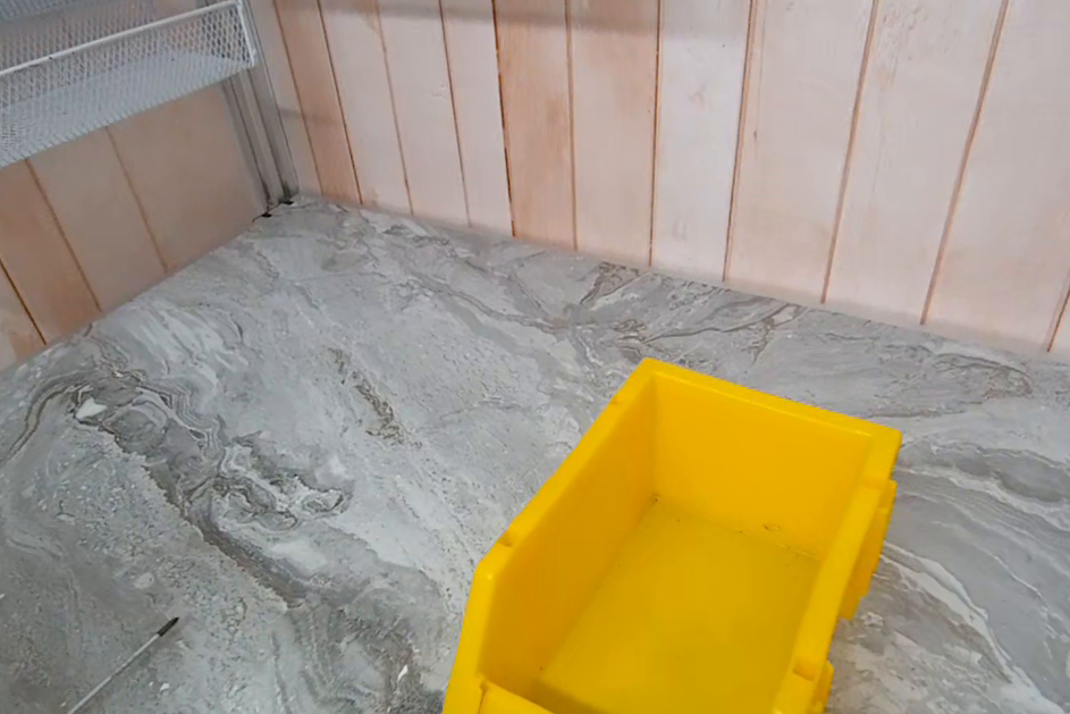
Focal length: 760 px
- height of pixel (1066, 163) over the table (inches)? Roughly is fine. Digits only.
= 4
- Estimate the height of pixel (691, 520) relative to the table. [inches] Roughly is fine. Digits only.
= 0
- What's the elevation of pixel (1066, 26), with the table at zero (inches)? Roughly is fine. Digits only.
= 6
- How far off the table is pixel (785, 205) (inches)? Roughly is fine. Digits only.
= 2
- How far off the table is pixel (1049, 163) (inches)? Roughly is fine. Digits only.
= 4
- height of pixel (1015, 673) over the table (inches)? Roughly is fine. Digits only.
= 0
